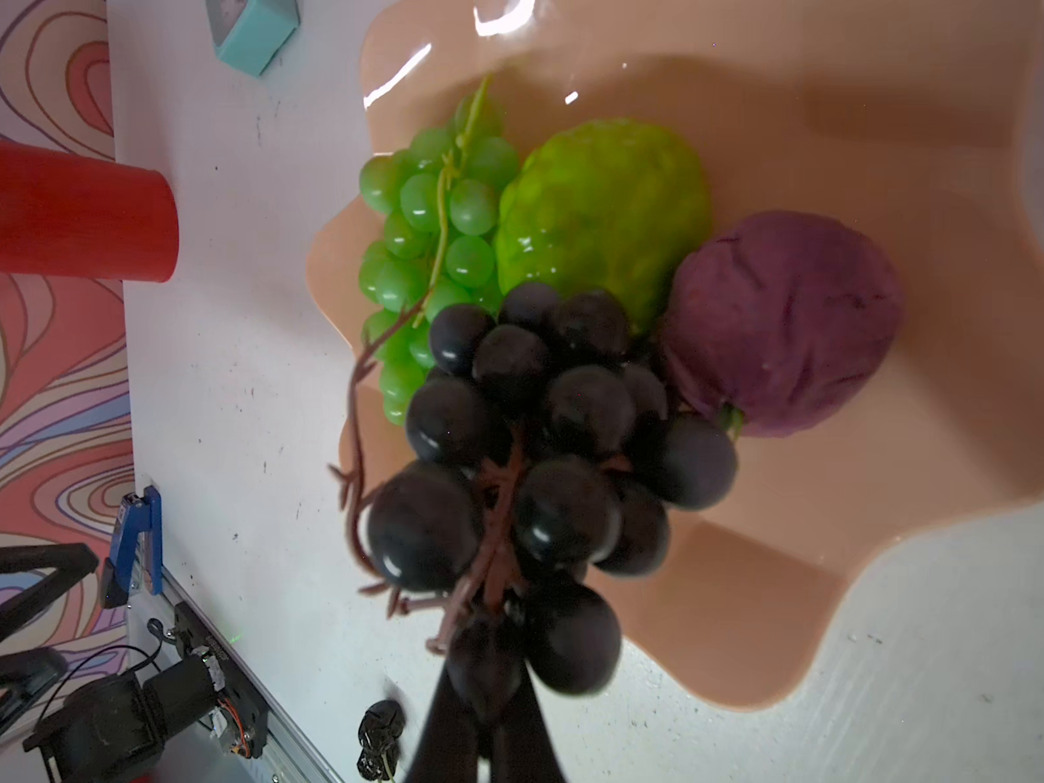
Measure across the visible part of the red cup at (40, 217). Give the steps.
Physical span ~ 10.0 cm
Opposite edges: (30, 273), (54, 151)
Span in the image = sqrt((54 - 30)**2 + (273 - 151)**2) = 124 px
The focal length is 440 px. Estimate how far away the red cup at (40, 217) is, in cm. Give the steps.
Distance from the camera = focal length * physical span / span in the image = 440 * 10.0 / 124 = 35.5 cm
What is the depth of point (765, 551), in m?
0.14
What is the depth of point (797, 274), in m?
0.10
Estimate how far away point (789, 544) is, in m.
0.13
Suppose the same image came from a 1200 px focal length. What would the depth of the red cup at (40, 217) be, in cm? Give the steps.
Distance from the camera = focal length * physical span / span in the image = 1200 * 10.0 / 124 = 96.8 cm
